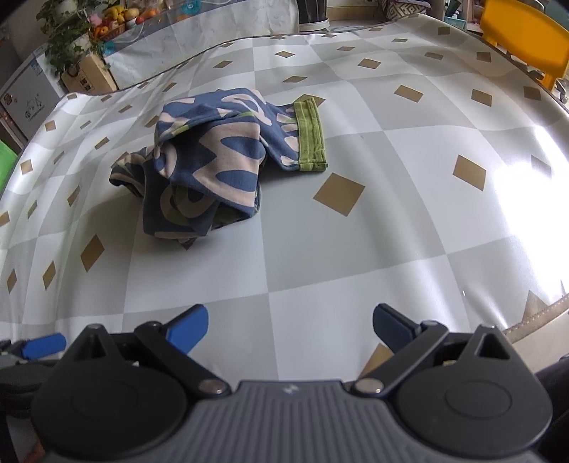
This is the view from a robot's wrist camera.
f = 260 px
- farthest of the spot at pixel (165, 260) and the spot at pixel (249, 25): The spot at pixel (249, 25).
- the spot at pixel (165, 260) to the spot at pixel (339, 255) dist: 19 centimeters.
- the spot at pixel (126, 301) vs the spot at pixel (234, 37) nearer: The spot at pixel (126, 301).
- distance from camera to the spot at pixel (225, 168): 21 centimeters.
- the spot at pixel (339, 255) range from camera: 24 centimeters.
